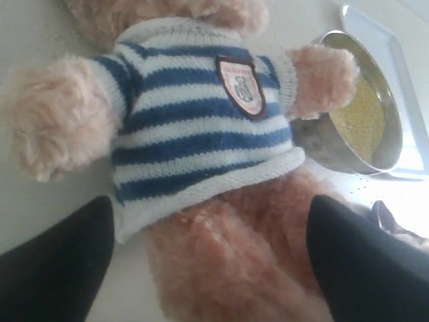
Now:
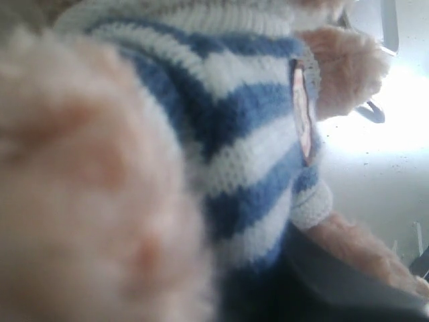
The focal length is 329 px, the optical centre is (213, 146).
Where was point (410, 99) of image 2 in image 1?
out of view
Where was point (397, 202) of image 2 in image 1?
out of view
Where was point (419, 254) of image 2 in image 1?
out of view
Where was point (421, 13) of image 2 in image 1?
out of view
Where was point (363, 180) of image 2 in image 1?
out of view
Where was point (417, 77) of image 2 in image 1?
out of view
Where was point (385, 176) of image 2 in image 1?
out of view
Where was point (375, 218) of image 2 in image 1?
out of view
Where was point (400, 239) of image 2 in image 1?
out of view
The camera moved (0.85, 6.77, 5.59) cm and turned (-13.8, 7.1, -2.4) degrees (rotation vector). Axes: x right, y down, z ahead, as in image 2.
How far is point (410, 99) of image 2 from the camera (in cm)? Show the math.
In image 1: out of view, so can't triangulate
Depth: about 54.6 cm
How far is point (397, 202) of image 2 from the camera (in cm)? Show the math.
In image 1: out of view, so can't triangulate
Depth: about 46.3 cm
